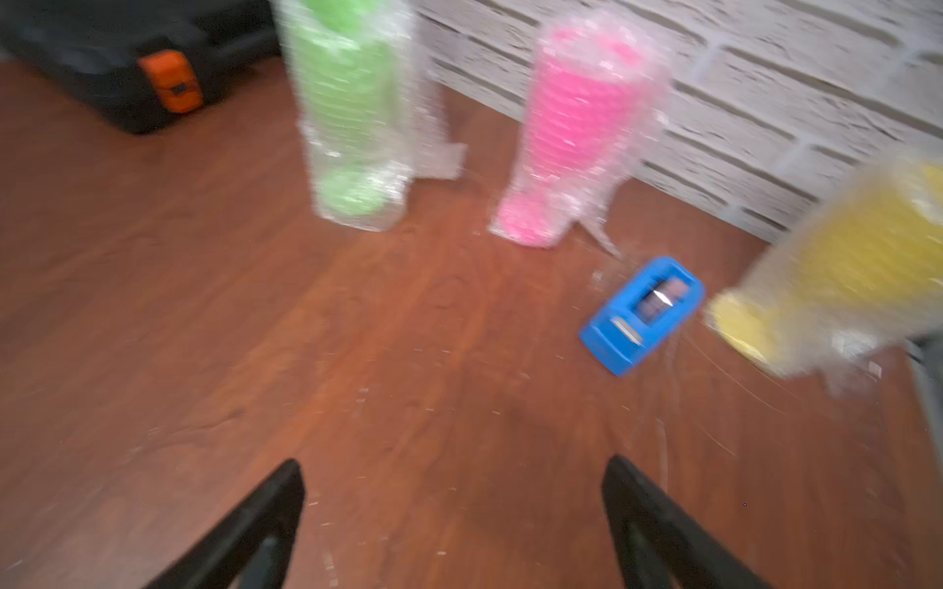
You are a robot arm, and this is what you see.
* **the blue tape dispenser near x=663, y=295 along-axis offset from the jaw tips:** 19.8 centimetres
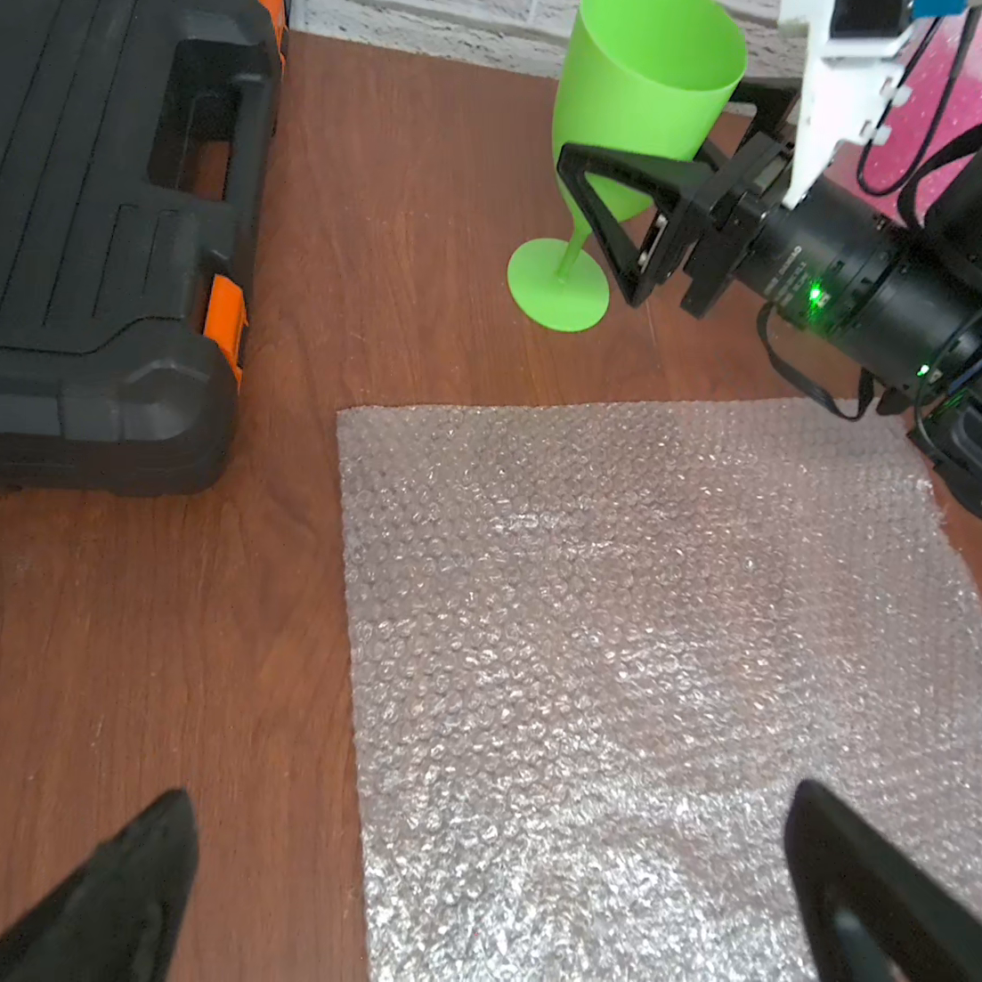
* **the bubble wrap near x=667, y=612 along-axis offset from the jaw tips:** 20.1 centimetres
